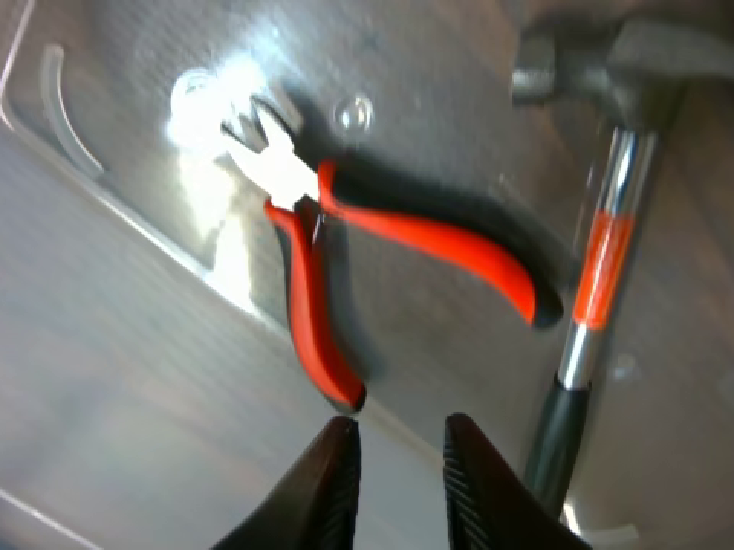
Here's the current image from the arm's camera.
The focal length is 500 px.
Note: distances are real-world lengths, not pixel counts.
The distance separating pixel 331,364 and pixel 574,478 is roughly 110 millimeters.
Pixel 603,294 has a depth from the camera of 143 millimeters.
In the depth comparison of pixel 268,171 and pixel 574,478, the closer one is pixel 268,171.
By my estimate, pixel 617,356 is 162 millimeters from the camera.
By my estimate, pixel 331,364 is 175 millimeters from the camera.
